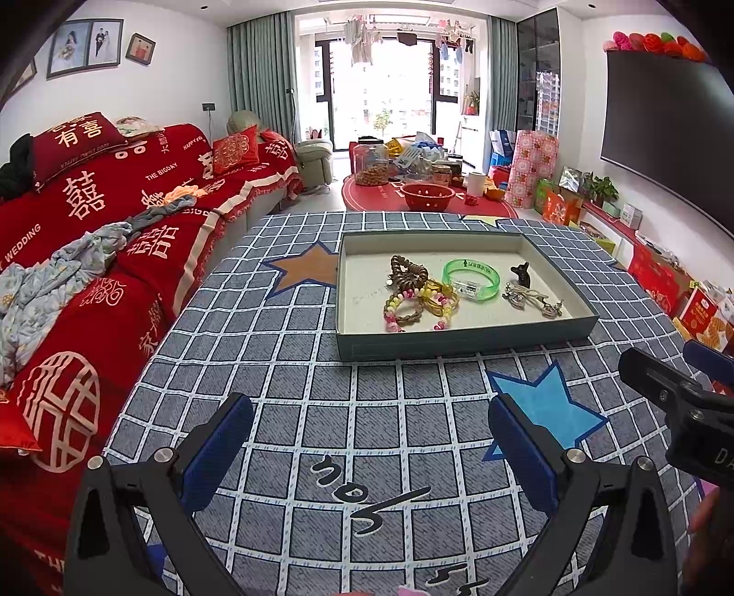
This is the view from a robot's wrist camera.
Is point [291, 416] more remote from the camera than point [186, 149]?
No.
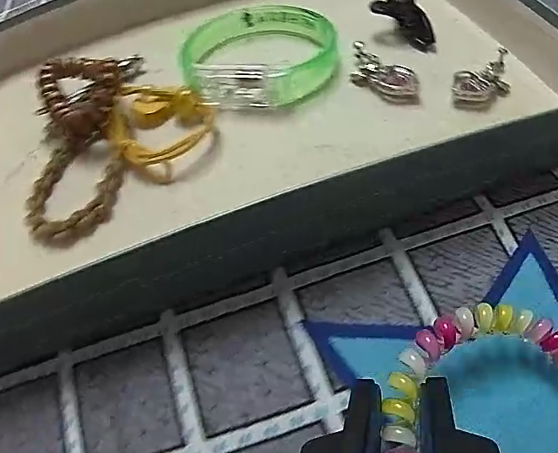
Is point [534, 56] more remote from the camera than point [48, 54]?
No.
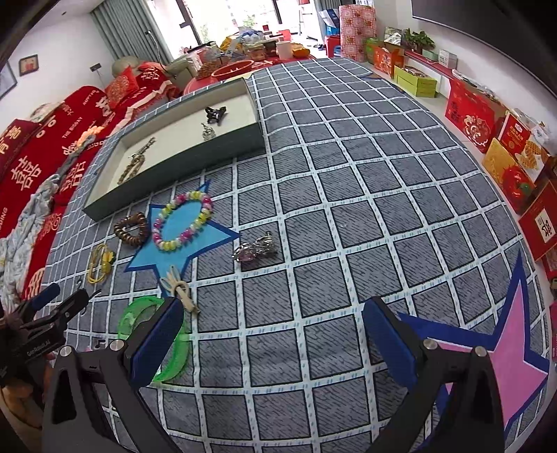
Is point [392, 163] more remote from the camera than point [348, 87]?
No.
